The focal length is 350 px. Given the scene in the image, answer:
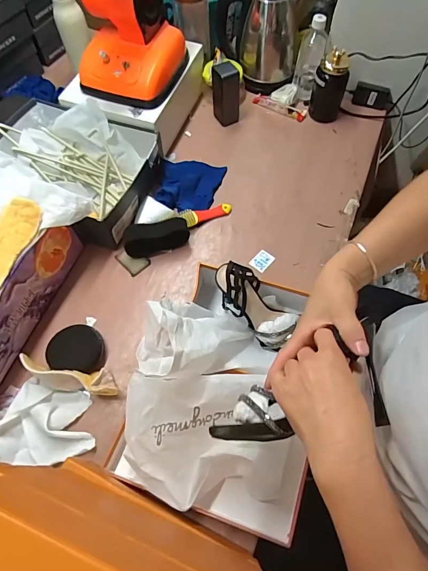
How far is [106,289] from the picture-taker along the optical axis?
27.75 inches

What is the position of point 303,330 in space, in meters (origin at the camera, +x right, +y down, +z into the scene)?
(0.104, 0.052, 0.397)

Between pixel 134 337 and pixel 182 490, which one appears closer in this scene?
pixel 182 490

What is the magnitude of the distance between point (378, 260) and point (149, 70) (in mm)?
636

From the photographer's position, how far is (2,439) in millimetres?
575

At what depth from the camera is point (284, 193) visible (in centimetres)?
80.7

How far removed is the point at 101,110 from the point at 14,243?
14.40 inches

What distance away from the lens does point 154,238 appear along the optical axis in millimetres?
690

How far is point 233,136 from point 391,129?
41.5 centimetres

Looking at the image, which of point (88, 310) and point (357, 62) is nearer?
point (88, 310)

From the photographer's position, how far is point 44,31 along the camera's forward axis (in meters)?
0.918

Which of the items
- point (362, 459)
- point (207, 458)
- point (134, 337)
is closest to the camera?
point (362, 459)

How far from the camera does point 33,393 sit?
0.597 meters

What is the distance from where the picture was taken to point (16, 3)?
84.2cm

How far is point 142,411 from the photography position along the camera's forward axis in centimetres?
51.8

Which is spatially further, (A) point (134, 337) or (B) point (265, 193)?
(B) point (265, 193)

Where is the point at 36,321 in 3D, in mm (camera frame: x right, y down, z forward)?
(-318, 66, 660)

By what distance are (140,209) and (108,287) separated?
179 millimetres

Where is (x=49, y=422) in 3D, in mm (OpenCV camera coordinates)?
(-259, 218, 577)

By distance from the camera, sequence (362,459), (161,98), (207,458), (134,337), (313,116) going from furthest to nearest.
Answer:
(313,116), (161,98), (134,337), (207,458), (362,459)

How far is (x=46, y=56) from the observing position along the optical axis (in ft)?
3.215

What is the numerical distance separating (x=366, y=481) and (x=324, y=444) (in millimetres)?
39

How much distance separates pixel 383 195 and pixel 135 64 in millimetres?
802
